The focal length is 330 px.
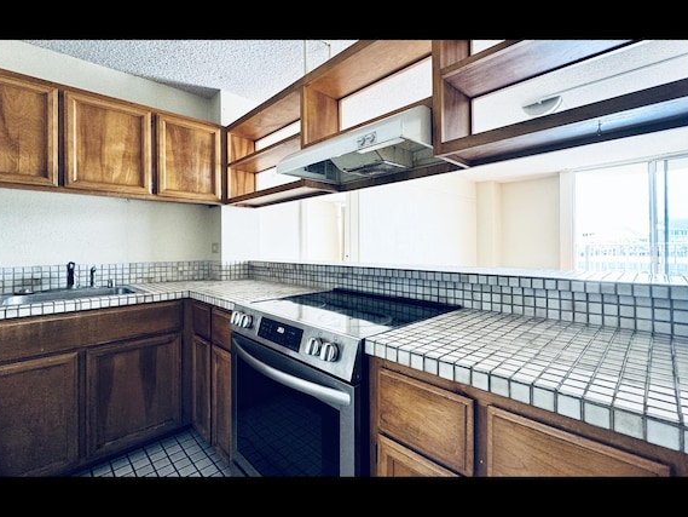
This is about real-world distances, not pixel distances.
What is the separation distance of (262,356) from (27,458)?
3.97 ft

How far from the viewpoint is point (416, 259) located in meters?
4.70

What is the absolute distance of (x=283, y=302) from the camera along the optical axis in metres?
1.56

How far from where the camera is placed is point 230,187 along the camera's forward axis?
7.86ft

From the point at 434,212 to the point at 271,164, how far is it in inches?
132

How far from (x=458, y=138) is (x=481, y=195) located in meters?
5.61

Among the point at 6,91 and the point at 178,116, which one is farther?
the point at 178,116

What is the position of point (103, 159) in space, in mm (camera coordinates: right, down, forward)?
(-1374, -568, 1893)

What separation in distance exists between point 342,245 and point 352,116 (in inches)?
61.8

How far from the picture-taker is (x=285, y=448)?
1.19 metres

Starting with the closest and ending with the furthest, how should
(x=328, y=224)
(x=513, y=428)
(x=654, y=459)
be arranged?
(x=654, y=459) → (x=513, y=428) → (x=328, y=224)

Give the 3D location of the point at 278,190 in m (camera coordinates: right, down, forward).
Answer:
(-0.39, -0.40, 1.95)

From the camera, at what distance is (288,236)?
10.4ft

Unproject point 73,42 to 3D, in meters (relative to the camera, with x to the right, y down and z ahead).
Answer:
(-1.61, -1.28, 1.97)

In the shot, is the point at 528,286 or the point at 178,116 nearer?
the point at 528,286

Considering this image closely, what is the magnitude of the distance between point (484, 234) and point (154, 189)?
5693mm

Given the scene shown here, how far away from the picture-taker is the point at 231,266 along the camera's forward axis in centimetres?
258

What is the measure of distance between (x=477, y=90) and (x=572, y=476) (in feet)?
4.02

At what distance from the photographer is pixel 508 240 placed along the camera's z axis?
20.3 feet

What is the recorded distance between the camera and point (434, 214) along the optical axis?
5084mm

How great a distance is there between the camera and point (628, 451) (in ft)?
1.81

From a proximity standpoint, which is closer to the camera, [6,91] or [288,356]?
[288,356]

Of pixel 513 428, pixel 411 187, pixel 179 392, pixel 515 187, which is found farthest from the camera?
pixel 515 187
